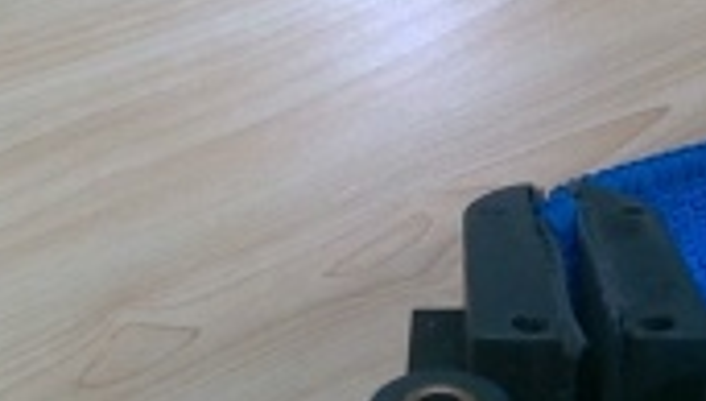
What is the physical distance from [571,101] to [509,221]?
201mm

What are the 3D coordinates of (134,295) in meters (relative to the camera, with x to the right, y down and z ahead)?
(-0.058, 0.026, 0.249)

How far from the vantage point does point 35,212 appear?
0.268m

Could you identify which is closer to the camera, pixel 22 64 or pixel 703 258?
pixel 703 258

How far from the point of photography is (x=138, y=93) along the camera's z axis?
0.302m

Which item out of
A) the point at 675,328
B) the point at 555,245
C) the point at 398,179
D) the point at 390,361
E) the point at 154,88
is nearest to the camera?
the point at 675,328

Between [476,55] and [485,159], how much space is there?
0.051 m

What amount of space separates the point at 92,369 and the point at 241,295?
4.2 centimetres

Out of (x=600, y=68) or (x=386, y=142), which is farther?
(x=600, y=68)

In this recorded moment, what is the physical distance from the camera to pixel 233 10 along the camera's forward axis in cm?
33.1

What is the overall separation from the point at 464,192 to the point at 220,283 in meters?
0.077

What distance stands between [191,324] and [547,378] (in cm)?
17.4

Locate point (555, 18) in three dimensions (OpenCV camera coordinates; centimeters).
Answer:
(7.6, -6.8, 33.0)

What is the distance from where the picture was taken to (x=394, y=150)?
11.20 inches

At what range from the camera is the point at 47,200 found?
271 mm

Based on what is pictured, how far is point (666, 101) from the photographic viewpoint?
0.300 m

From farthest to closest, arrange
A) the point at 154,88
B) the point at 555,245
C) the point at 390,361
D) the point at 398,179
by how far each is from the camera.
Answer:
the point at 154,88 → the point at 398,179 → the point at 390,361 → the point at 555,245

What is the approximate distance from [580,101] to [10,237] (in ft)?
0.595

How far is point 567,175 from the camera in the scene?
0.910 ft

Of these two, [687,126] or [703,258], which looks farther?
[687,126]

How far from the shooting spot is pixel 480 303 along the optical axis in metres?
0.086

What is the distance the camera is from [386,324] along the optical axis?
241 millimetres

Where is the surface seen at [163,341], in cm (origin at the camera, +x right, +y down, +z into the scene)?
(-4.8, 3.6, 23.9)
